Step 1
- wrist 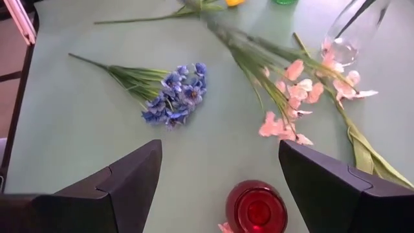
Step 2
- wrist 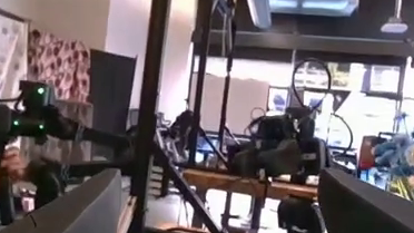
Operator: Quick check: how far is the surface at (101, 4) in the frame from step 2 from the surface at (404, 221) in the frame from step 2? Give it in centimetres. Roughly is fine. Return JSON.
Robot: {"value_cm": 472}
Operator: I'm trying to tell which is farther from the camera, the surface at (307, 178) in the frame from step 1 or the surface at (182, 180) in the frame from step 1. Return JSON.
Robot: {"value": "surface at (182, 180) in the frame from step 1"}
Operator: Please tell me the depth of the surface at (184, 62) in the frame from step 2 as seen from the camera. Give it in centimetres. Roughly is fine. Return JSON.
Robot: {"value_cm": 464}
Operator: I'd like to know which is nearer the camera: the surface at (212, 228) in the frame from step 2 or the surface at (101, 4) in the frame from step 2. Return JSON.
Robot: {"value": "surface at (212, 228) in the frame from step 2"}
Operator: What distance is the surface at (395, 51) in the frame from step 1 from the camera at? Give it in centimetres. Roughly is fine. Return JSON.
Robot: {"value_cm": 32}
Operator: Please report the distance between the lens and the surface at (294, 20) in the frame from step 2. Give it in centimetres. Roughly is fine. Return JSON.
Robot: {"value_cm": 475}
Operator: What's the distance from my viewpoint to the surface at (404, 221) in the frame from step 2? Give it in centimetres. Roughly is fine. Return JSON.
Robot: {"value_cm": 7}
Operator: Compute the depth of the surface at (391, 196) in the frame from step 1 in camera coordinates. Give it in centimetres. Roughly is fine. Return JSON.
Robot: {"value_cm": 5}
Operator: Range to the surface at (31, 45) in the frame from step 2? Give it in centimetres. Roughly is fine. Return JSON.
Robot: {"value_cm": 345}
